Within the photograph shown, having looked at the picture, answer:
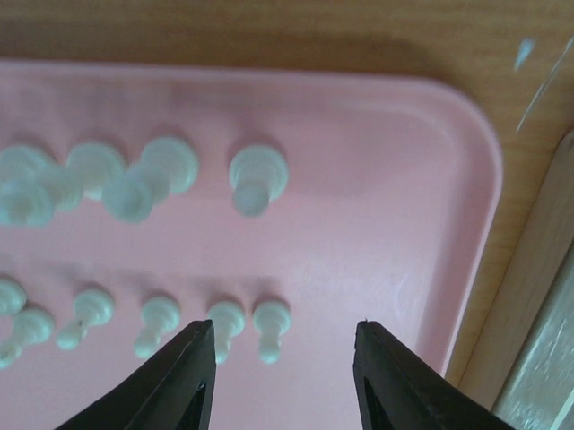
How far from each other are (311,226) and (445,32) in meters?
0.075

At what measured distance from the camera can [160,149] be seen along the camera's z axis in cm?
11.2

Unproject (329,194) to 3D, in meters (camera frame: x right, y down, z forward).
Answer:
(0.016, -0.008, 0.124)

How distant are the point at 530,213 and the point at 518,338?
0.046 meters

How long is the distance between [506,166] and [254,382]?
13.7 centimetres

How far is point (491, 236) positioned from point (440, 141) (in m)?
0.045

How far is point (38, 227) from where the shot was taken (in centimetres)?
13.2

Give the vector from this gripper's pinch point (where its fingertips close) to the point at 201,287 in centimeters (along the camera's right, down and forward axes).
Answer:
(-3.4, -0.6, 4.6)

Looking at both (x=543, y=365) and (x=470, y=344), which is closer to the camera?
(x=543, y=365)

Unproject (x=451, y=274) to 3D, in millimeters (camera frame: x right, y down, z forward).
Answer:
(63, 21, 130)

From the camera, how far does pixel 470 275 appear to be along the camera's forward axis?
12.2 cm

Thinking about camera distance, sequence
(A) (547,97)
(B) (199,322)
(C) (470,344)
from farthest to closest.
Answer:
(C) (470,344) → (A) (547,97) → (B) (199,322)

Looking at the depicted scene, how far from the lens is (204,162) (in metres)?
0.120

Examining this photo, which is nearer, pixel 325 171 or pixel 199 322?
pixel 199 322

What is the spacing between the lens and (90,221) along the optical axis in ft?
0.427

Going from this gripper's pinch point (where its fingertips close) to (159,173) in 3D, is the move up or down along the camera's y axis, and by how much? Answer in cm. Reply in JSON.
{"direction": "up", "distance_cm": 4.7}

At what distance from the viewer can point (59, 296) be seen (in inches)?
5.67

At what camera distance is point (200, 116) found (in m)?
0.114

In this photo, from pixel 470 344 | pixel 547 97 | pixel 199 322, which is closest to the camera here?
pixel 199 322

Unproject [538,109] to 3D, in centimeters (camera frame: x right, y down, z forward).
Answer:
(8.3, -3.5, 11.3)

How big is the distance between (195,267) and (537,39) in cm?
13.7

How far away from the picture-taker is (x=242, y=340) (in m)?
0.151

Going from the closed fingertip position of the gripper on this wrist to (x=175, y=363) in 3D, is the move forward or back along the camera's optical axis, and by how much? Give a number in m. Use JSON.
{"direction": "back", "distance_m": 0.027}

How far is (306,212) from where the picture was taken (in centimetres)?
12.7

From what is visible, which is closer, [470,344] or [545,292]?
[545,292]

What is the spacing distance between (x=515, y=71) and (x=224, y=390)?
17.1cm

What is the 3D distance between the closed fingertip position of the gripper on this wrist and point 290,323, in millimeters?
53
